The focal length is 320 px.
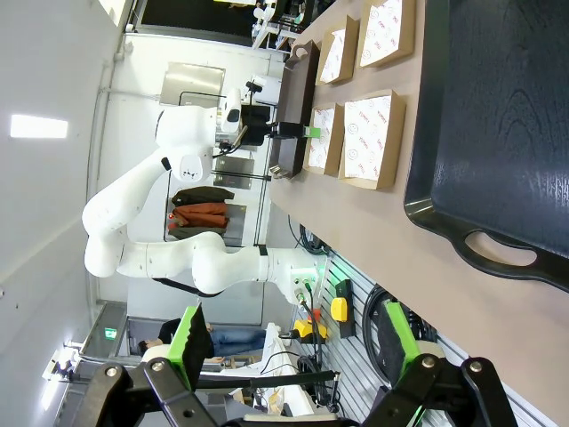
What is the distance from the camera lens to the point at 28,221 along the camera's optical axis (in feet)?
6.965

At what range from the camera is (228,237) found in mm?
4419

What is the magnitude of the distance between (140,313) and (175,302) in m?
0.601

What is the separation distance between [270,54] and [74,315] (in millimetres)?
4345

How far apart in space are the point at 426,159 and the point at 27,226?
291.6cm

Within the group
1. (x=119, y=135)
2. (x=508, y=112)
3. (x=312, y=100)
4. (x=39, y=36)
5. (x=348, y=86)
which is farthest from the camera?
(x=119, y=135)

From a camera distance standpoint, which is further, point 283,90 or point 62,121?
point 62,121

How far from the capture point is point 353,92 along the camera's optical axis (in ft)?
1.928

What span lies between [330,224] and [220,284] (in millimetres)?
425

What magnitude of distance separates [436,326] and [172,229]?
403.4 centimetres

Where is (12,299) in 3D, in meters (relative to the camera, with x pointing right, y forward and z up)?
(-2.159, 1.840, -0.624)

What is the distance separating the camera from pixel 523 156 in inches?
9.13

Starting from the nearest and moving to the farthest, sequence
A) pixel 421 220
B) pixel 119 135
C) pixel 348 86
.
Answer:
pixel 421 220
pixel 348 86
pixel 119 135

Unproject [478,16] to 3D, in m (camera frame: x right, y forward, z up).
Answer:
(0.221, 0.267, 0.233)

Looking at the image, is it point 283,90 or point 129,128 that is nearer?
point 283,90

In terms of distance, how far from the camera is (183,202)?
4.043 m

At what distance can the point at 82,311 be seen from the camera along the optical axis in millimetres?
3454

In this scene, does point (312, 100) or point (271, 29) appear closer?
point (312, 100)

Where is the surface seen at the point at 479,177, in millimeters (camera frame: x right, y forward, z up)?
(199, 287, 44)

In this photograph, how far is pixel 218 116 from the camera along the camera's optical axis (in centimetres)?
62.3

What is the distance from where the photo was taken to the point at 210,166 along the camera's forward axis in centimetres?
67.1

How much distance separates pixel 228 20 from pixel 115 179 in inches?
109.86

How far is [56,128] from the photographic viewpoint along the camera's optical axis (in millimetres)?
2421
